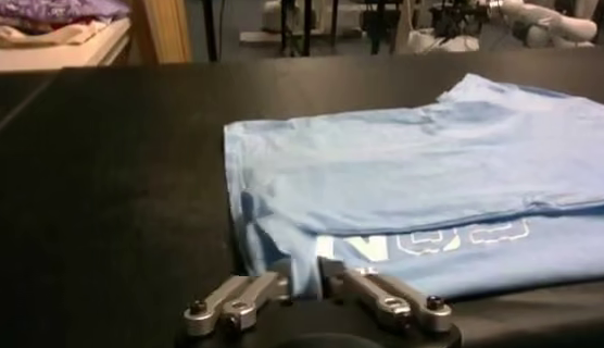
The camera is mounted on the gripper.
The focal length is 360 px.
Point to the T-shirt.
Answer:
(432, 165)
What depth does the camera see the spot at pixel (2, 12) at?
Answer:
about 72.0 centimeters
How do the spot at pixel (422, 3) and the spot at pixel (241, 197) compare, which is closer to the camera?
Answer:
the spot at pixel (241, 197)
